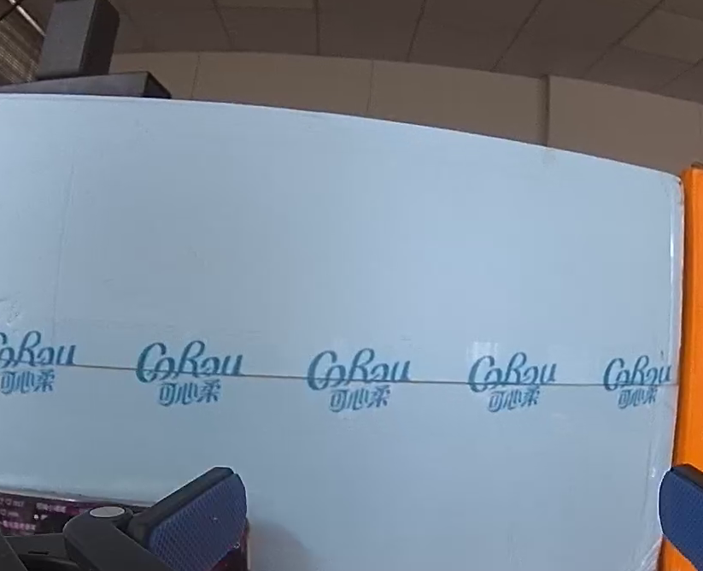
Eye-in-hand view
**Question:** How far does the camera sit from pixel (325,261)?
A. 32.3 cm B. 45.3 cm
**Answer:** A

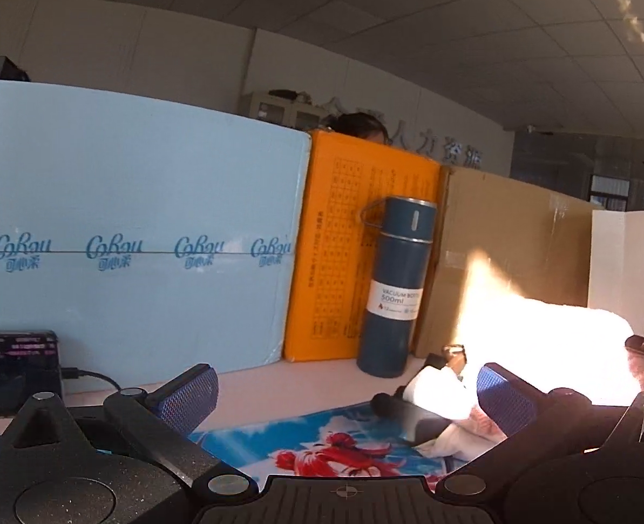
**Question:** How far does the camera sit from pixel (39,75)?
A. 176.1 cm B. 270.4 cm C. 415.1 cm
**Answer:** B

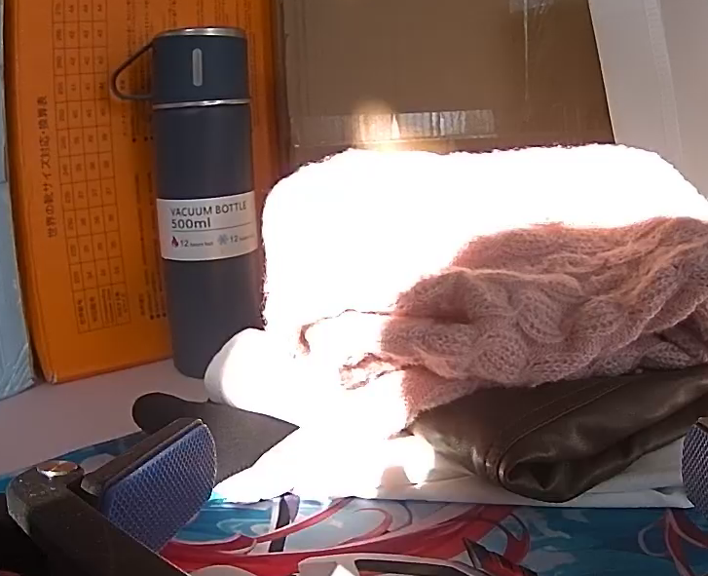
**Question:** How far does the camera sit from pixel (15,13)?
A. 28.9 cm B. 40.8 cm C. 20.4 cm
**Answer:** B

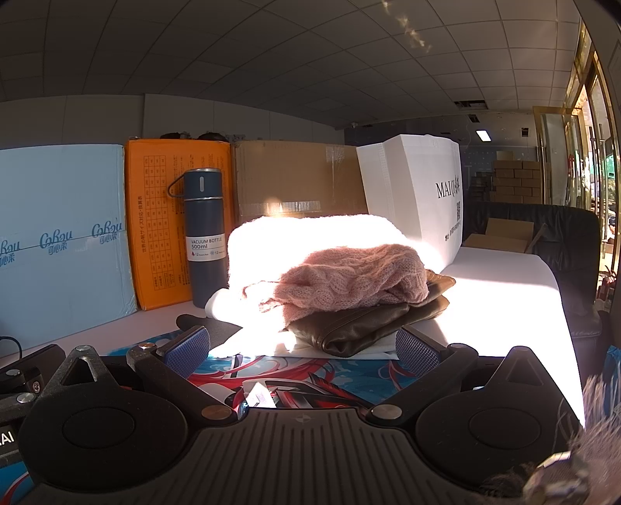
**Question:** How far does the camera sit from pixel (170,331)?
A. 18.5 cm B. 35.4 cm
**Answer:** B

